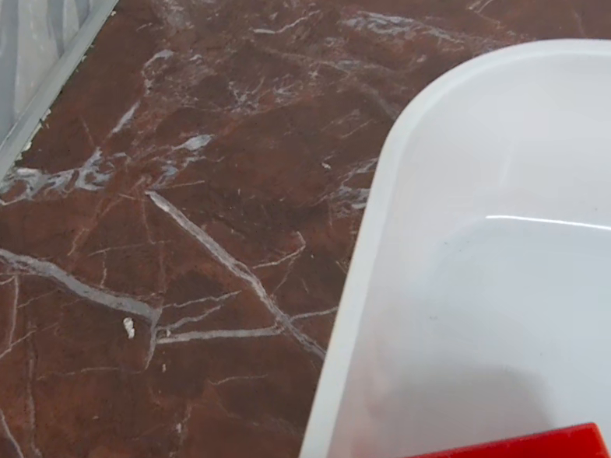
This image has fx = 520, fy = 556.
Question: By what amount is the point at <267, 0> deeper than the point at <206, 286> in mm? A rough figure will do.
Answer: 90 millimetres

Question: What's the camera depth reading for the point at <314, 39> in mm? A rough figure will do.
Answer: 279 millimetres

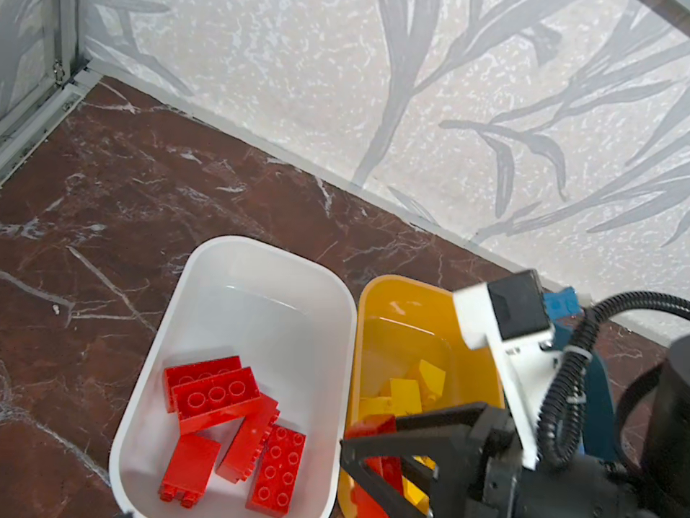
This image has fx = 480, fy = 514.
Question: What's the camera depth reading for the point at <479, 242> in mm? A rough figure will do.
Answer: 750 millimetres

